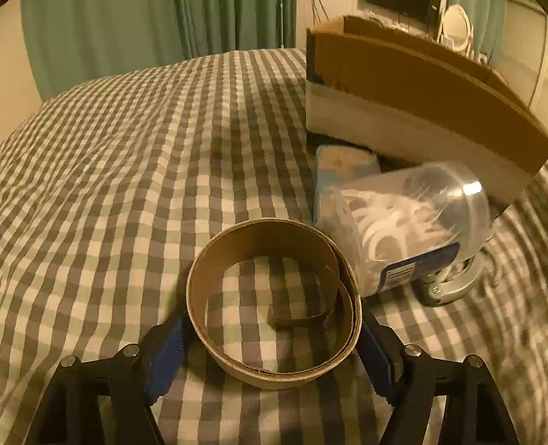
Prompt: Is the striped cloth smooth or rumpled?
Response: Rumpled, with folds

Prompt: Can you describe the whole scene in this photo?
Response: A brown ring-shaped roll of tape stands on a dark cloth with pale stripes, with the black gripper fingers at the bottom edge of the view. Behind it are a clear cylindrical object, a small grey-blue item, something round and metallic, and a brown box. A greenish curtain hangs in the background.

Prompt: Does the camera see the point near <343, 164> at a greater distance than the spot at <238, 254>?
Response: Yes.

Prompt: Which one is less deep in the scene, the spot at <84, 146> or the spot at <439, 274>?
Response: spot at <439, 274>

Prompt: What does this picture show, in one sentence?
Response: It shows a gripper's black fingers near a brown roll of tape on a striped cloth, with a clear cylinder and a brown box behind it.

